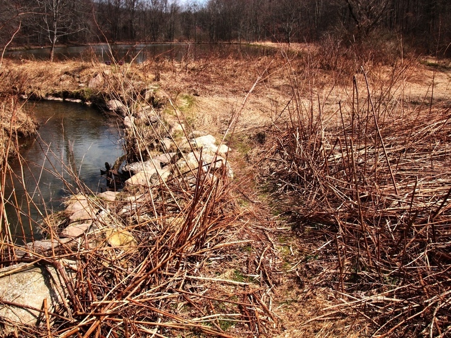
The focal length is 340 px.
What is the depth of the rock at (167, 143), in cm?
608.6
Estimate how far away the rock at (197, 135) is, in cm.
618.4
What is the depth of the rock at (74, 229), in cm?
333.0
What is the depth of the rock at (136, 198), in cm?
332.8
